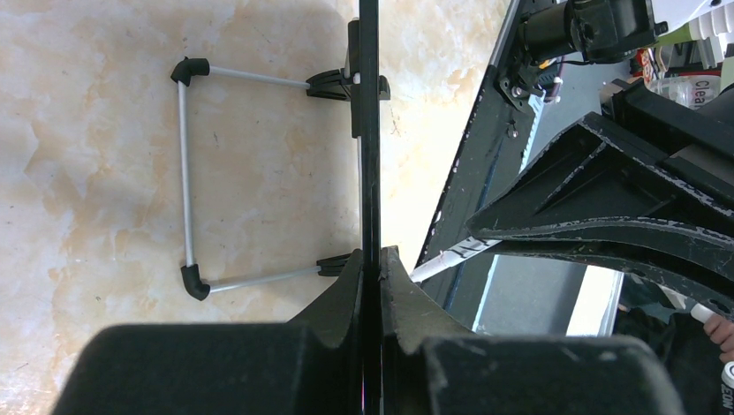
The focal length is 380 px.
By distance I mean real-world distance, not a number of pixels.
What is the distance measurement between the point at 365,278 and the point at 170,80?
212mm

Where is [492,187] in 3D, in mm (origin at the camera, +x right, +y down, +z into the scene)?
(156, -25, 471)

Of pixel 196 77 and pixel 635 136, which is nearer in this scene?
pixel 635 136

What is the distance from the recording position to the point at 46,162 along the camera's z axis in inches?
8.28

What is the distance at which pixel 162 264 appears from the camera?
0.25m

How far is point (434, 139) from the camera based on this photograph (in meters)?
0.41

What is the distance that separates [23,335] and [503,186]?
465 millimetres

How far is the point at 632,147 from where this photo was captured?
16.4cm

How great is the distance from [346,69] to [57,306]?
0.26 m

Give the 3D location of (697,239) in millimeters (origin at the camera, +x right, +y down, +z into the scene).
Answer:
(121, 12, 135)

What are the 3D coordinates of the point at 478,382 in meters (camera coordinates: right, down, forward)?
(0.009, 0.014, 0.030)

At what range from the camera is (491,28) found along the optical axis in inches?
18.29

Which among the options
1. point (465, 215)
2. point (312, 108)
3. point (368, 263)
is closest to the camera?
point (368, 263)

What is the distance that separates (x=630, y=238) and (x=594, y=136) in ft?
0.17

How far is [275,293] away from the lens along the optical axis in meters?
0.30

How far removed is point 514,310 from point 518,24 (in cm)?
38.0

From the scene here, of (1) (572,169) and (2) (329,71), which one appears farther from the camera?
(2) (329,71)

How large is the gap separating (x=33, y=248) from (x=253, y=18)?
0.20m

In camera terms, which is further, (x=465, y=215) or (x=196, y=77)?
(x=465, y=215)

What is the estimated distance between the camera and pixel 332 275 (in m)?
0.32

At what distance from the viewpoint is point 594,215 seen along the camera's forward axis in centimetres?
17.1

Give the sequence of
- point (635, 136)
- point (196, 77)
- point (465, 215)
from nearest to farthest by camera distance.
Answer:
point (635, 136), point (196, 77), point (465, 215)

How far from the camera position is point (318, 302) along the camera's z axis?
9.2 cm
